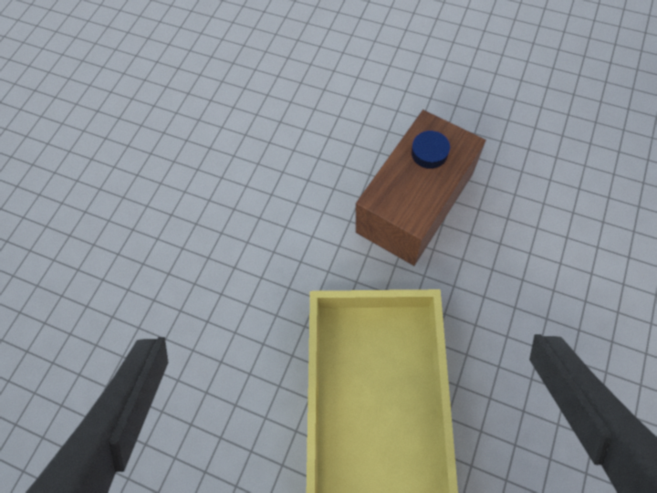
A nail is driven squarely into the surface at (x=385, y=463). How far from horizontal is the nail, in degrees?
90
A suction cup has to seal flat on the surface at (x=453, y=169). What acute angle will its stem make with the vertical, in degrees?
0
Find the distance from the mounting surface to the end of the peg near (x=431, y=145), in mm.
6
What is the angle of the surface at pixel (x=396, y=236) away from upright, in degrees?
0
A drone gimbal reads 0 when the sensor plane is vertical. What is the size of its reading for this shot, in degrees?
66
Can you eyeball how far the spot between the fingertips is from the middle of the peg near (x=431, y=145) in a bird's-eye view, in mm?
119
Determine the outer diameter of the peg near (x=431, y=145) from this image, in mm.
18
